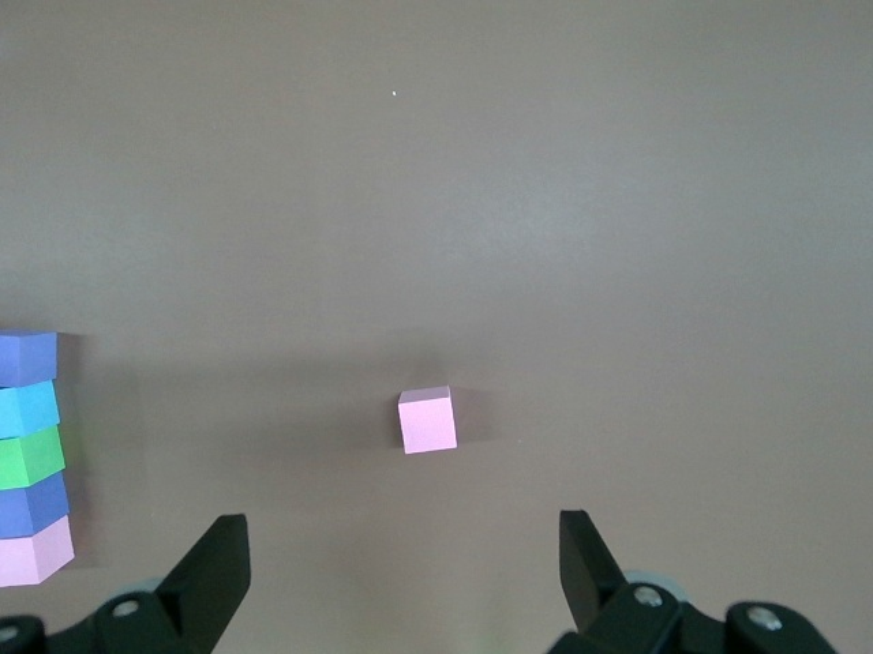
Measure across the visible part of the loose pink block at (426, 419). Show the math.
Real span ≈ 6.2 cm
Edge pixels: (399, 424), (453, 416)
Apparent span = √((453 − 399)² + (424 − 416)²) = 55 px
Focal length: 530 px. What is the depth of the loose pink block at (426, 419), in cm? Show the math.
Depth = focal length × real span / apparent span = 530 × 6.2 / 55 = 59.7 cm
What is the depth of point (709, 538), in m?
0.672
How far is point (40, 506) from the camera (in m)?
0.641
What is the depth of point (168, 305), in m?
0.654
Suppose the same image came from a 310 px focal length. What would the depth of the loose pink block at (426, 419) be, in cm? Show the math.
Depth = focal length × real span / apparent span = 310 × 6.2 / 55 = 34.9 cm
